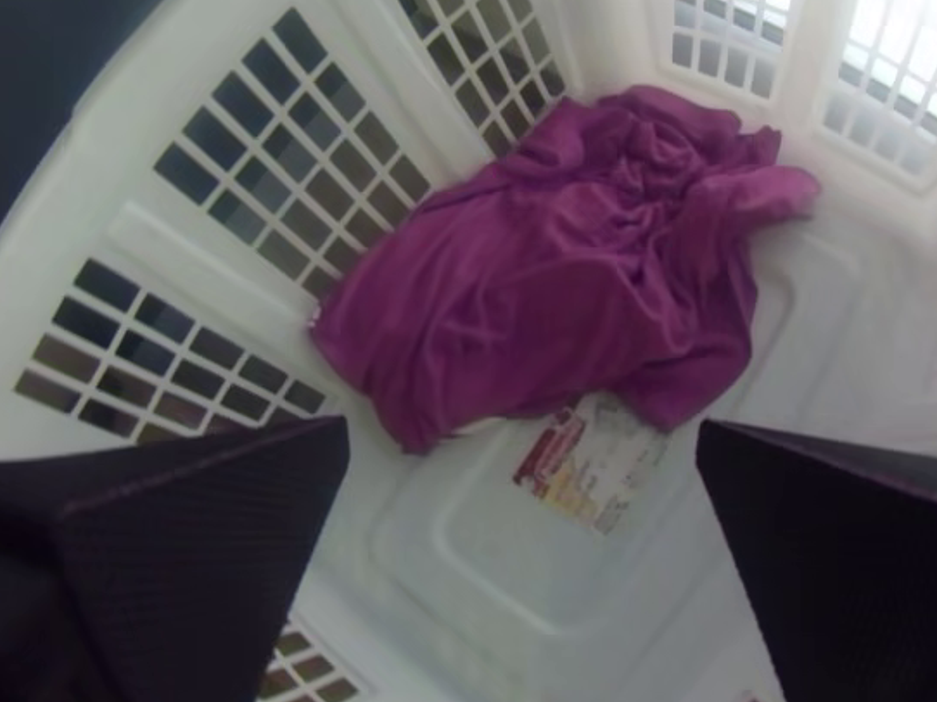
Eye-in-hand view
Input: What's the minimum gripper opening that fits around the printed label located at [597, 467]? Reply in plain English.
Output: Probably around 6.3 centimeters.
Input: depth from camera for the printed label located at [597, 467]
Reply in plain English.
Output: Looks like 30.9 centimeters.
